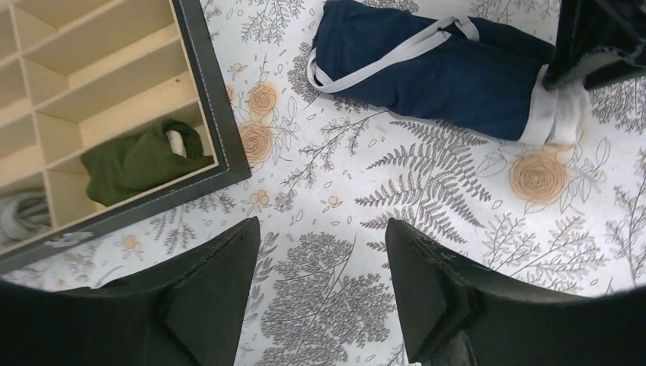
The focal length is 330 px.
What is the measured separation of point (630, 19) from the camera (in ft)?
0.499

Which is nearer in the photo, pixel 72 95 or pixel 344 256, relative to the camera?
pixel 344 256

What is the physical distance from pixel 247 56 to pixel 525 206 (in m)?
0.274

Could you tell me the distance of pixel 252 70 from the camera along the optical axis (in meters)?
0.309

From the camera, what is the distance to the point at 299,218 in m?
0.286

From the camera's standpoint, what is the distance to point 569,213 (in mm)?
242

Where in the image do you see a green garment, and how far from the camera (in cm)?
(141, 160), 25.5 cm

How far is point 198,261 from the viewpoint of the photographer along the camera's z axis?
9.1cm

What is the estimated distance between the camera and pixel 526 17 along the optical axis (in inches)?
10.32

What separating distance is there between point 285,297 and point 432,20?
259 millimetres

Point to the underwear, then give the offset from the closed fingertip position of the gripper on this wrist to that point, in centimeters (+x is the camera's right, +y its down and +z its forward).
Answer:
(449, 72), offset (9.9, -10.6, 10.2)

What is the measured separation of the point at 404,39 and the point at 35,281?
0.432 metres

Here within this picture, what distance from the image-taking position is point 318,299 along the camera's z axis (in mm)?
275

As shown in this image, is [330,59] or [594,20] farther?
[330,59]

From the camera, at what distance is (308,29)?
0.988 feet

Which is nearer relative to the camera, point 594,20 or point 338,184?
point 594,20

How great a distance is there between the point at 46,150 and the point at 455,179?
0.361 meters

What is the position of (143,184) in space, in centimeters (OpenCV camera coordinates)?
(-14.6, -0.2, 26.2)

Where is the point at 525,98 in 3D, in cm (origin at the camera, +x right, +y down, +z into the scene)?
(14.6, -6.4, 23.6)
